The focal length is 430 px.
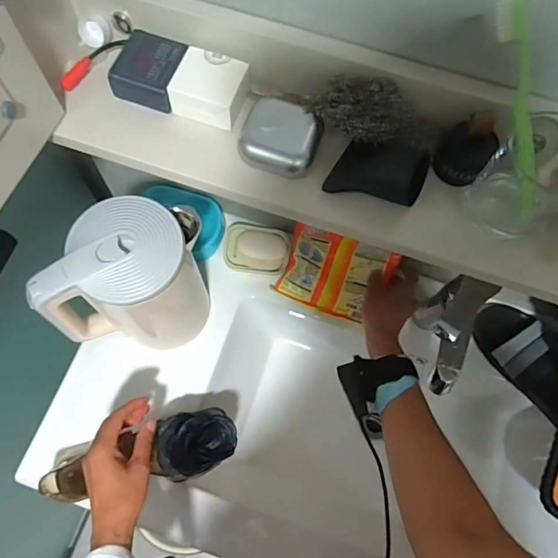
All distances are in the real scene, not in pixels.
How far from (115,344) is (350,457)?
42.6 centimetres

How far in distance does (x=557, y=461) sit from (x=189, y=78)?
694 mm

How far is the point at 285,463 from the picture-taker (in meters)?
0.73

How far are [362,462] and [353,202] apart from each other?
1.602 feet

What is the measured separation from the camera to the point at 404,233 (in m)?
0.41

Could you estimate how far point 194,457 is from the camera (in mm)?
548

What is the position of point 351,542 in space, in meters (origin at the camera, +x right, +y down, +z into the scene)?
(0.113, 0.410, 0.654)

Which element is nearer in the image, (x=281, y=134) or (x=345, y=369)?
(x=281, y=134)

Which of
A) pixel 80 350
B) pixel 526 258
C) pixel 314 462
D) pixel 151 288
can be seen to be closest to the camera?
pixel 526 258

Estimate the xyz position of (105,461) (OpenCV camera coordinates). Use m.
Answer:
(-0.191, 0.201, 0.461)

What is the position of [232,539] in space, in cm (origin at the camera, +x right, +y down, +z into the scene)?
(-6.4, 36.1, 57.6)

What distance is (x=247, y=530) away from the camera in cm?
58.6

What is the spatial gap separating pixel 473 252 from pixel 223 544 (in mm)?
493

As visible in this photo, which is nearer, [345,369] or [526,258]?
[526,258]

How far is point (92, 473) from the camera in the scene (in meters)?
0.46

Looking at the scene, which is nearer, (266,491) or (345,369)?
(345,369)

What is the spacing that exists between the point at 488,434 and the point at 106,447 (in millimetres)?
677

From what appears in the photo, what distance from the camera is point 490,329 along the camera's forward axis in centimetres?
68.4

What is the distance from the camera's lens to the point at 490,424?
2.632 feet

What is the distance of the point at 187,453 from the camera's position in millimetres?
549

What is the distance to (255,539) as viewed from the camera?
0.58 metres

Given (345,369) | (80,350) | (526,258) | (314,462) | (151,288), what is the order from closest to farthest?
(526,258), (151,288), (345,369), (80,350), (314,462)

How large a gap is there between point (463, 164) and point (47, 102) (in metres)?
0.37
